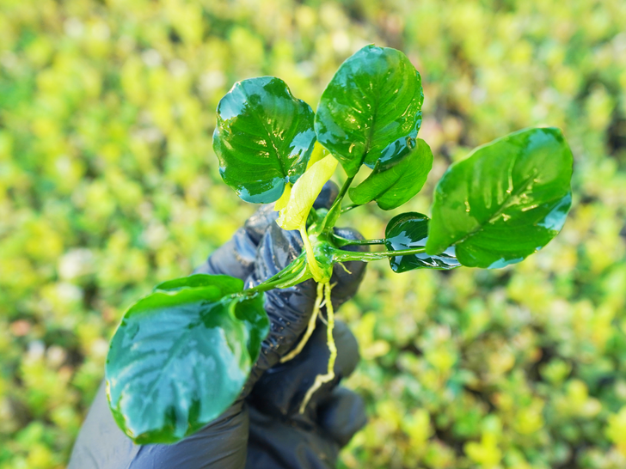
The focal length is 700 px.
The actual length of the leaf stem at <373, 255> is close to 0.025 metres.
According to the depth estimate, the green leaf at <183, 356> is 0.167 metres from the camera.
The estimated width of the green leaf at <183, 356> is 0.033 metres.
